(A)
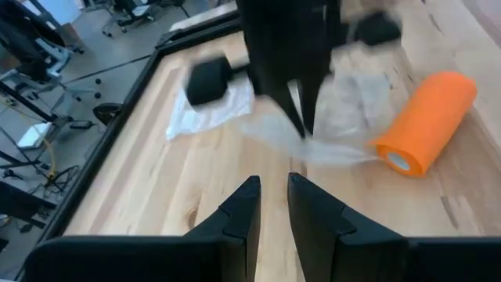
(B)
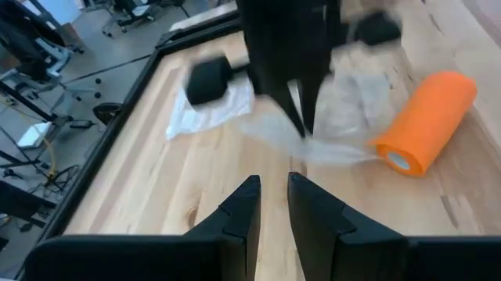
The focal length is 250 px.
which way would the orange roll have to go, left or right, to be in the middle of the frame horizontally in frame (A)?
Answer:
left
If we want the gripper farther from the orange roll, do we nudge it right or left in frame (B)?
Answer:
left
